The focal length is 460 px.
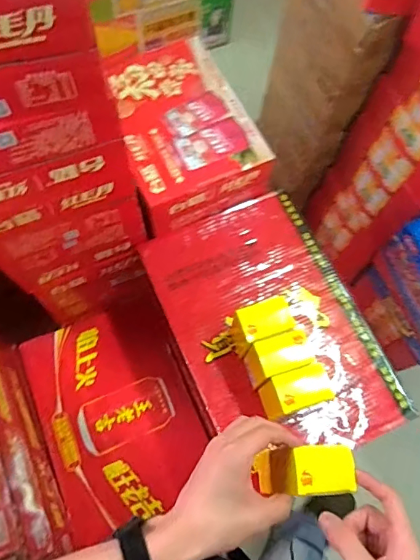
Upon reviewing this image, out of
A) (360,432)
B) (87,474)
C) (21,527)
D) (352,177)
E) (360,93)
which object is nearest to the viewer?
(21,527)

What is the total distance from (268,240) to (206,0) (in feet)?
4.97

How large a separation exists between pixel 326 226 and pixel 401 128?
475mm

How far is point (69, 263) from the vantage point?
2.267 ft

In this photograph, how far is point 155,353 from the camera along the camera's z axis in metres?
0.90

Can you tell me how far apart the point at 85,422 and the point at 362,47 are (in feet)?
2.84

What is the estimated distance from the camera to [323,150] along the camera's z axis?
1.14m

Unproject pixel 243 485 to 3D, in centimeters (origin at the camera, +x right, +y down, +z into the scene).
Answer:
(3.2, 19.2, 43.6)

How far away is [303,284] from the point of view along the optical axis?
72.2cm

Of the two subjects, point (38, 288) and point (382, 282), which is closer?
point (38, 288)

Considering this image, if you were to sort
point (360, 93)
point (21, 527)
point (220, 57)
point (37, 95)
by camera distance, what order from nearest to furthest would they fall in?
point (37, 95) < point (21, 527) < point (360, 93) < point (220, 57)

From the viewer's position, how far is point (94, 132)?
0.45 m

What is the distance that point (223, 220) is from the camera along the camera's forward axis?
0.76m

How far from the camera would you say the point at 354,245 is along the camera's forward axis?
1.28 metres

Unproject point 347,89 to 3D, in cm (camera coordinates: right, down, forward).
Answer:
(28.7, -39.9, 95.2)

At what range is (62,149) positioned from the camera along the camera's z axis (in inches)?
17.88

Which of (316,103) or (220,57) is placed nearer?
(316,103)

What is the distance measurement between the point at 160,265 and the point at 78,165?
25.9 centimetres

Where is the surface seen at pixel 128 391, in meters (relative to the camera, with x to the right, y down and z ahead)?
(-0.156, 0.213, 0.880)

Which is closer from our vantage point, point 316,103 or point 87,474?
point 87,474

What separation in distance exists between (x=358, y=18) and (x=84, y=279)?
672 millimetres

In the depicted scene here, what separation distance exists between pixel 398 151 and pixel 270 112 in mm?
472

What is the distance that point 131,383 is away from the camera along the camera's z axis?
88.5cm
